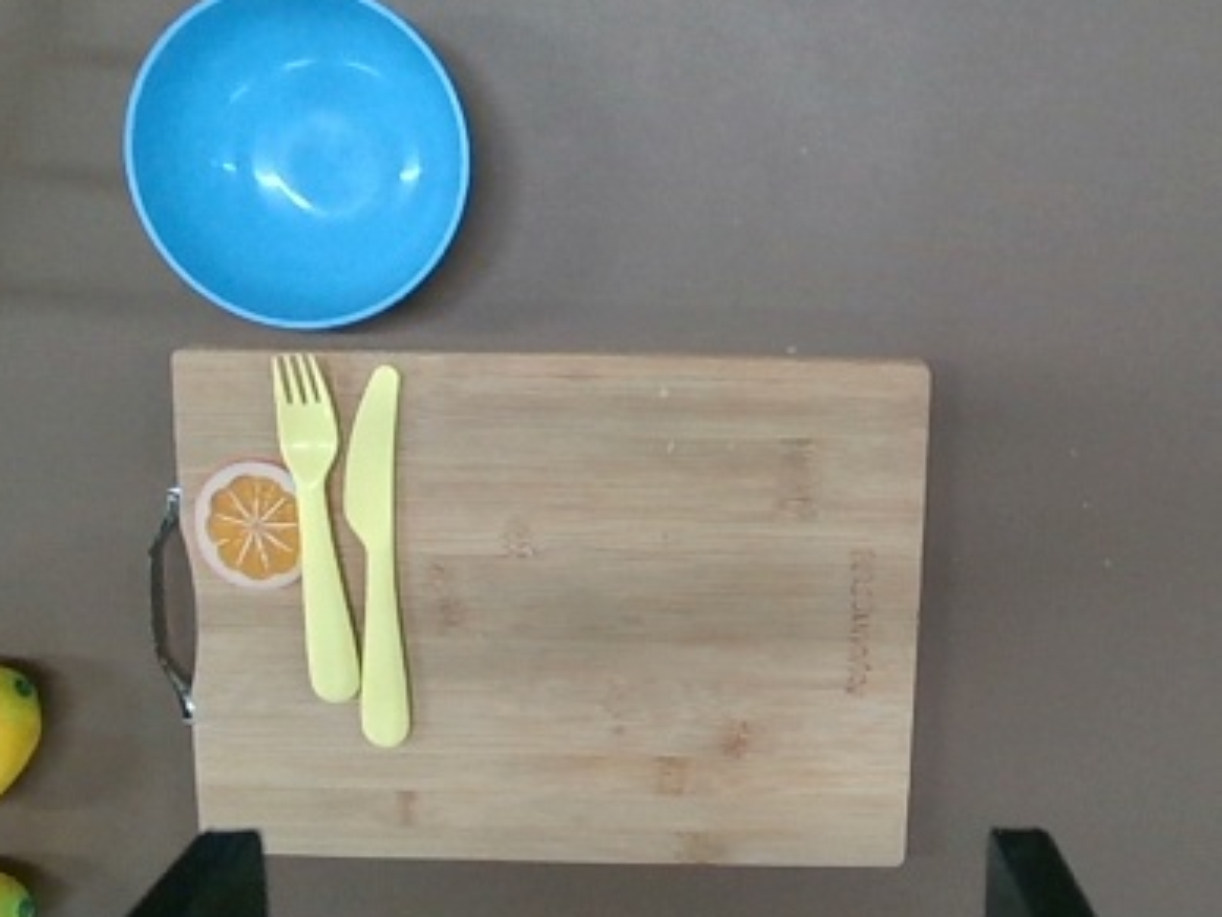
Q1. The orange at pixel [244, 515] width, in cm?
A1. 4.7 centimeters, roughly.

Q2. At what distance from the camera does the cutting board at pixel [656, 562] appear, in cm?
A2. Looks like 54.1 centimeters.

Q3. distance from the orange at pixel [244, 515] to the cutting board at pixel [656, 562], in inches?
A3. Straight line: 7.2 inches.

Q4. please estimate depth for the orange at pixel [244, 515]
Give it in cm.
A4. Around 53.3 centimeters.

